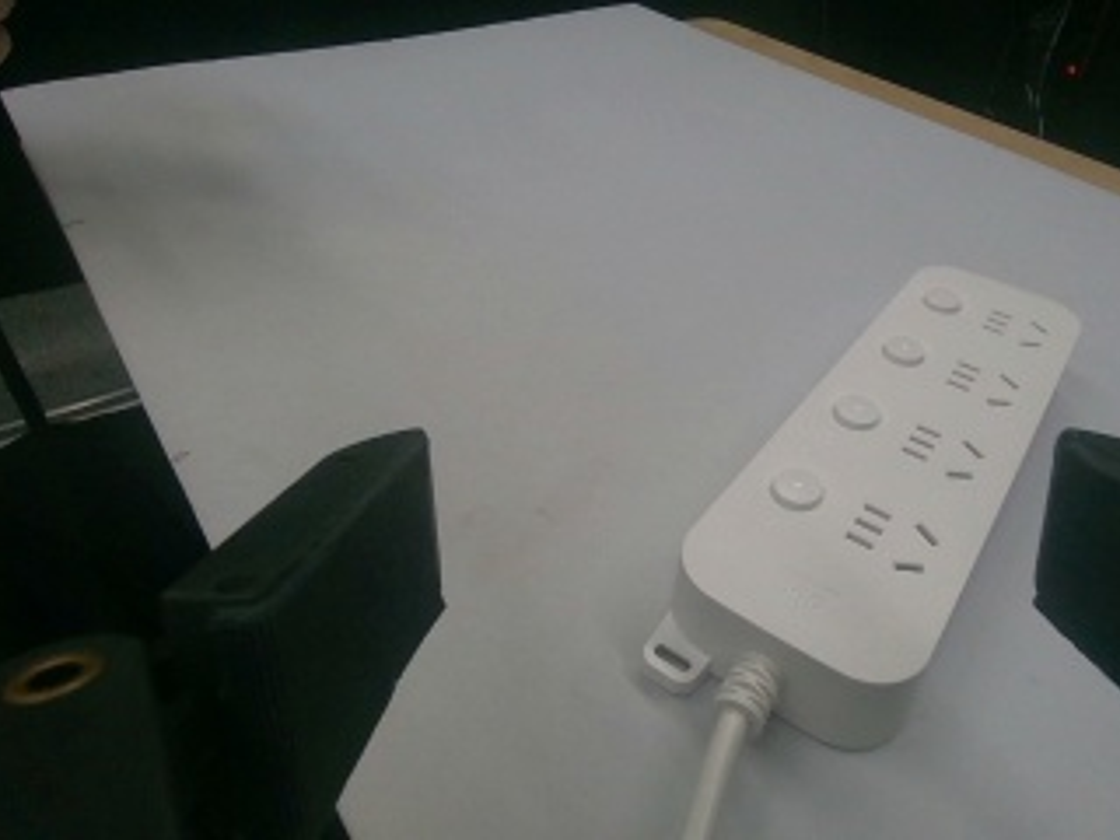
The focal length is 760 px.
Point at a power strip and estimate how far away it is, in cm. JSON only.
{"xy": [880, 488], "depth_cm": 21.8}
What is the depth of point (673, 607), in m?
0.20
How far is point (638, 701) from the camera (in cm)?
19.8
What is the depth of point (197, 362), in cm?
29.1
